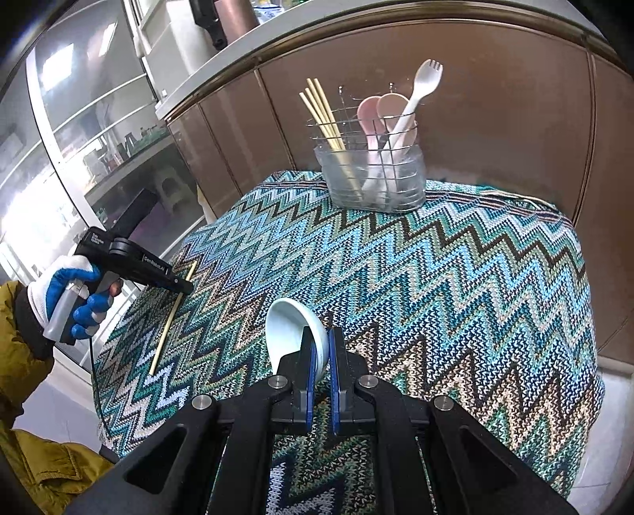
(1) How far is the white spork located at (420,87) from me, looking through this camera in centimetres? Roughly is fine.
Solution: 19 cm
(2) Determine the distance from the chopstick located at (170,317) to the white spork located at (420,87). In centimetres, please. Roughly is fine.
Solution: 42 cm
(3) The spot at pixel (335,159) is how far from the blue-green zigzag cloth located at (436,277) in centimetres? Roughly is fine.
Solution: 19 cm
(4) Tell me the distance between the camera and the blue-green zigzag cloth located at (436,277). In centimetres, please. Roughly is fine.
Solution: 22 cm
